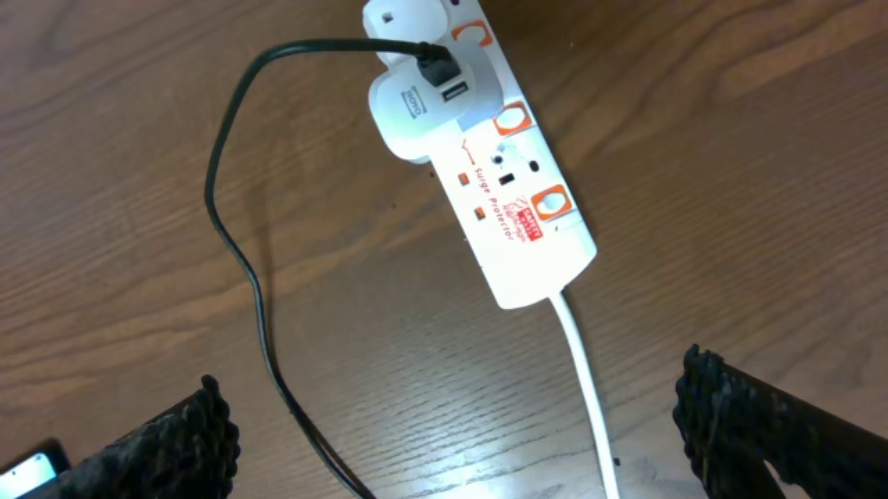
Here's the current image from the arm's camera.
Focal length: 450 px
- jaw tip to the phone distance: 41.3 cm.
